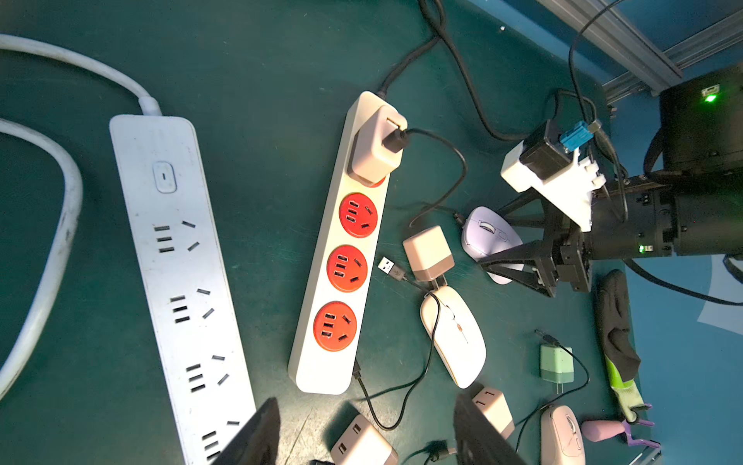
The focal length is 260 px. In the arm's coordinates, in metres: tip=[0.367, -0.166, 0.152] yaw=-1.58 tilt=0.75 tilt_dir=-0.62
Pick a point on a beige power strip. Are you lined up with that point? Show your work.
Beige power strip: at (322, 374)
Spot straight below the gripper: (288, 337)
Error right in the image ≈ 0.022 m
Error up in the image ≈ -0.024 m
Image right, in the arm's axes = (cos(yaw), sin(yaw)) = (cos(-1.58), sin(-1.58)) = (-0.009, -1.000)
Image up, in the arm's axes = (-sin(yaw), cos(yaw)) = (1.000, -0.009)
Move = error right × image right + error up × image up = 0.022 × (-0.009, -1.000) + (-0.024) × (1.000, -0.009) = (-0.024, -0.022) m
New position = tip + move = (0.367, -0.166) + (-0.024, -0.022) = (0.343, -0.188) m
Distance to move = √((-0.024)² + (-0.022)²) = 0.033 m
Lined up (within 0.02 m)? 0.033 ≥ 0.02, so no
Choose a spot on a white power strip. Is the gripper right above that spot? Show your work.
White power strip: at (177, 261)
Spot straight below the gripper: (288, 337)
Error right in the image ≈ -0.075 m
Error up in the image ≈ 0.053 m
Image right, in the arm's axes = (cos(yaw), sin(yaw)) = (cos(-1.58), sin(-1.58)) = (-0.009, -1.000)
Image up, in the arm's axes = (-sin(yaw), cos(yaw)) = (1.000, -0.009)
Move = error right × image right + error up × image up = -0.075 × (-0.009, -1.000) + 0.053 × (1.000, -0.009) = (0.054, 0.075) m
New position = tip + move = (0.367, -0.166) + (0.054, 0.075) = (0.421, -0.091) m
Distance to move = √(0.054² + 0.075²) = 0.092 m
Lined up (within 0.02 m)? 0.092 ≥ 0.02, so no
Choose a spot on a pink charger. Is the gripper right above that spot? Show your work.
Pink charger: at (376, 150)
Spot straight below the gripper: (288, 337)
Error right in the image ≈ 0.041 m
Error up in the image ≈ 0.127 m
Image right, in the arm's axes = (cos(yaw), sin(yaw)) = (cos(-1.58), sin(-1.58)) = (-0.009, -1.000)
Image up, in the arm's axes = (-sin(yaw), cos(yaw)) = (1.000, -0.009)
Move = error right × image right + error up × image up = 0.041 × (-0.009, -1.000) + 0.127 × (1.000, -0.009) = (0.127, -0.042) m
New position = tip + move = (0.367, -0.166) + (0.127, -0.042) = (0.494, -0.208) m
Distance to move = √(0.127² + (-0.042)²) = 0.134 m
Lined up (within 0.02 m)? 0.134 ≥ 0.02, so no
